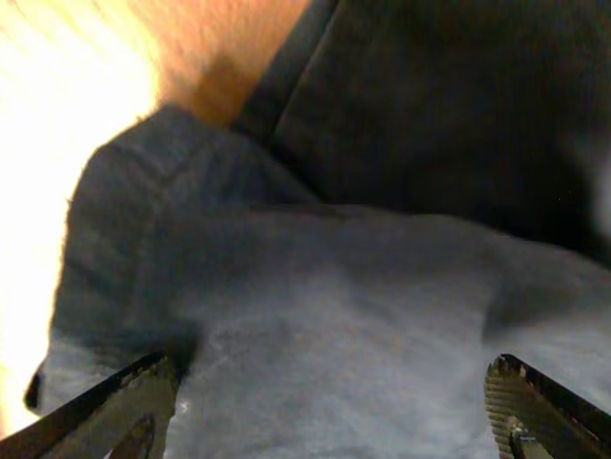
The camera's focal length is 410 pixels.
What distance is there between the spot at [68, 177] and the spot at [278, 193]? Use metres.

I'd say 0.056m.

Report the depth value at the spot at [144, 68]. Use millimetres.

I'd estimate 107mm.

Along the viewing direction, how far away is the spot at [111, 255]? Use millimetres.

I'd say 103mm.

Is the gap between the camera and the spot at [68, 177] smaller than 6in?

yep

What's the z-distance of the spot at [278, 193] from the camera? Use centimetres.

Looks like 11.9cm.

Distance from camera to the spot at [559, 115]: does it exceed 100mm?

yep

